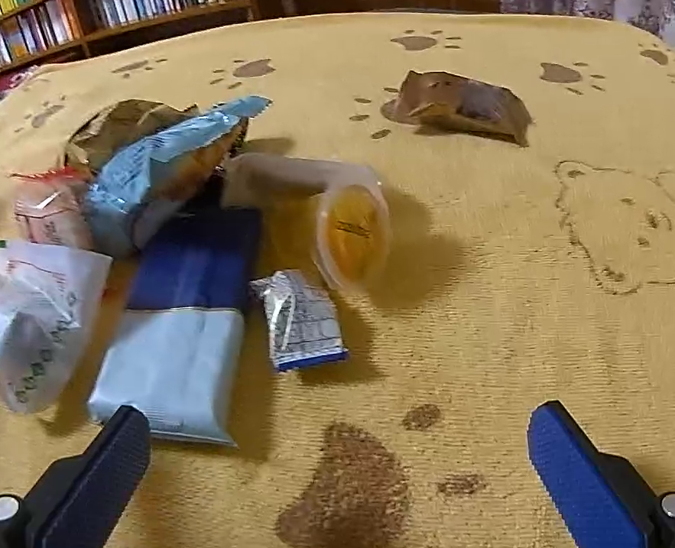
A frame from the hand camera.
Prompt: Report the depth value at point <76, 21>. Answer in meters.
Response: 1.541 meters

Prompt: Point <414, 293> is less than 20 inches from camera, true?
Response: yes

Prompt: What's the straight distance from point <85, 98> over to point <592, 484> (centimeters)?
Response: 49.6 centimeters

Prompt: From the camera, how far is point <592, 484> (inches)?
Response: 3.0 inches

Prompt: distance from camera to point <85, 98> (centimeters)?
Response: 40.1 centimeters

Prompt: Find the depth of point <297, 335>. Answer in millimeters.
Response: 166 millimeters

